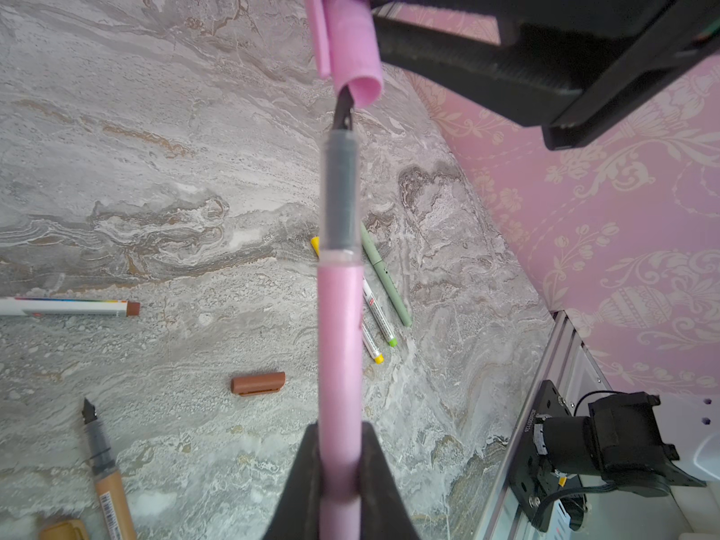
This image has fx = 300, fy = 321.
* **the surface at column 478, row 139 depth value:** 25.9 in
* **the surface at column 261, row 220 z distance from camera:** 11.9 in
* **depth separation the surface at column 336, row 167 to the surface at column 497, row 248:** 20.8 in
